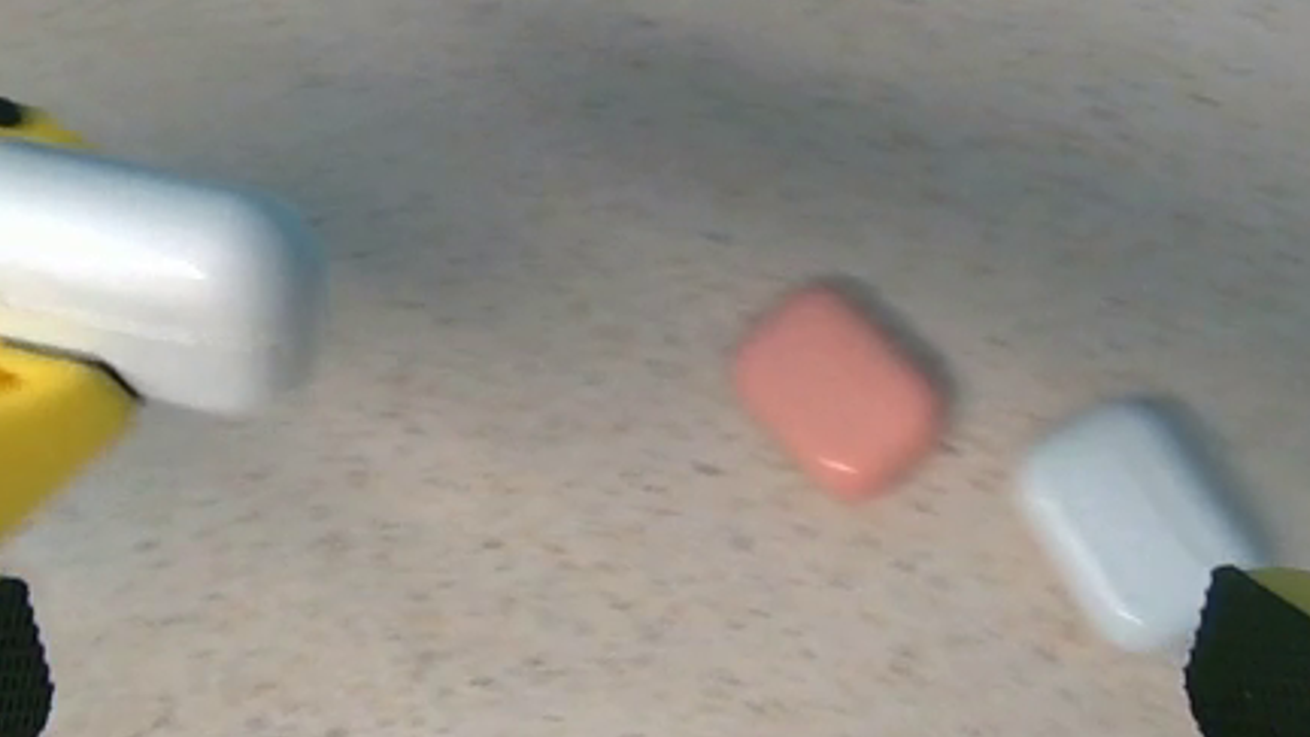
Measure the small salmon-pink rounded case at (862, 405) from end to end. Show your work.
Actual span ≈ 5.9 cm
Edge pixels: (767, 311), (920, 463)
Apparent span = √((920 - 767)² + (463 - 311)²) = 216 px
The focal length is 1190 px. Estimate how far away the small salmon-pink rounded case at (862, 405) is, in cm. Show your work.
Distance from the camera = focal length · actual span / apparent span = 1190 · 5.9 / 216 = 32.5 cm
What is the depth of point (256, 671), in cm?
37.1
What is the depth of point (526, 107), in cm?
42.9
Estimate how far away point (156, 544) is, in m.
0.402
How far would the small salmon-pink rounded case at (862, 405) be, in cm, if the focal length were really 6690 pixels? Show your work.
Distance from the camera = focal length · actual span / apparent span = 6690 · 5.9 / 216 = 182.7 cm
